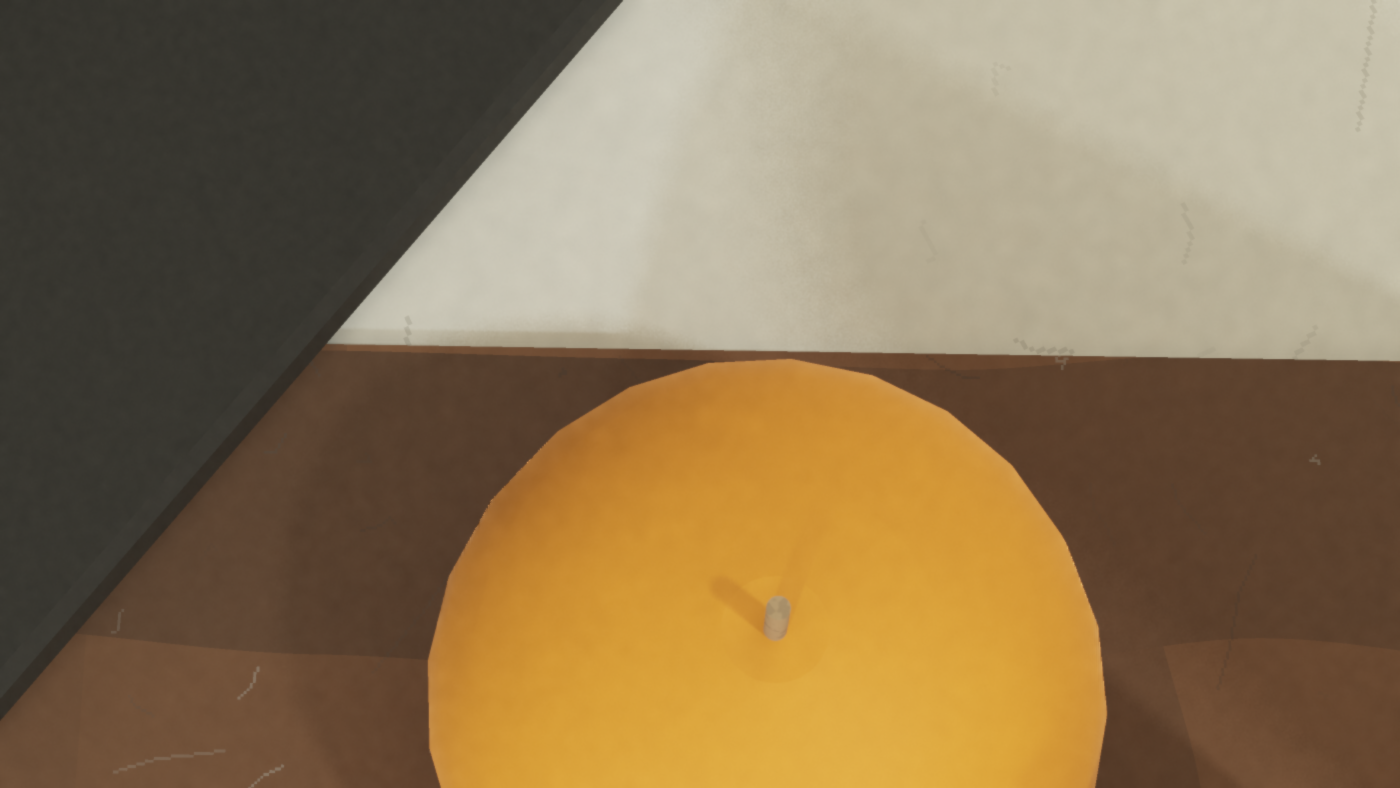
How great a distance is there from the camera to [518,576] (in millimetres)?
273

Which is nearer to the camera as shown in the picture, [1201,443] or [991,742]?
[991,742]

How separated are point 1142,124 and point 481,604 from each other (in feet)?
0.450

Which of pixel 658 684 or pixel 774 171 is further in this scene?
pixel 774 171

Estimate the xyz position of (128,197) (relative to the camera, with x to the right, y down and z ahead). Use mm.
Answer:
(-79, -27, 344)

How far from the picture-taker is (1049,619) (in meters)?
0.274

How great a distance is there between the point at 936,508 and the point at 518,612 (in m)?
0.047

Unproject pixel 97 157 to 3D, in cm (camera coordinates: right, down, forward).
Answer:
(-8.4, -3.3, 34.6)

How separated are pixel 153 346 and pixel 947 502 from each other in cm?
12.2

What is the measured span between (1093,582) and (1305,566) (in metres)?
0.029

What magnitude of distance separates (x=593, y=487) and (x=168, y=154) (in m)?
0.105

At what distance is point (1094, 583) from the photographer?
33.8 centimetres

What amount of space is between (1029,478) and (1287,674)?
1.71 inches

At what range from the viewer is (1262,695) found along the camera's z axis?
334 millimetres

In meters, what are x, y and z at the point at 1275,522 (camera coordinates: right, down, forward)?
(0.079, 0.018, 0.341)

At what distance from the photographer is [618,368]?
0.347 m

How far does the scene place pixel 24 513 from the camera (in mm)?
330

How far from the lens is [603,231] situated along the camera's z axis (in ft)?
1.165

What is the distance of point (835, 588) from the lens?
26.3cm

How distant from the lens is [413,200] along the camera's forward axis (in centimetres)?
34.5

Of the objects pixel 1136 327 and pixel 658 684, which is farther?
pixel 1136 327
